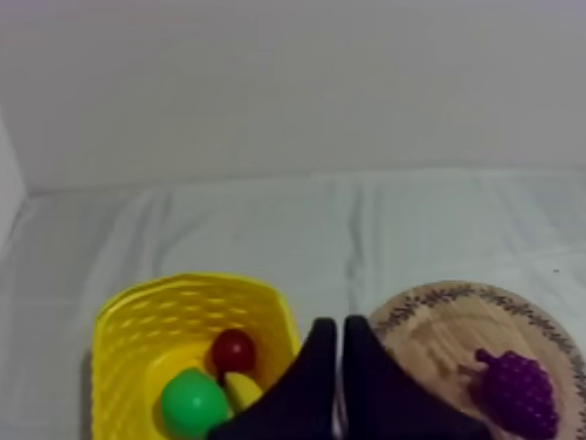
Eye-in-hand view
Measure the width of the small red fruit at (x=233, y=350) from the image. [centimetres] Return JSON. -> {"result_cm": 4.6}
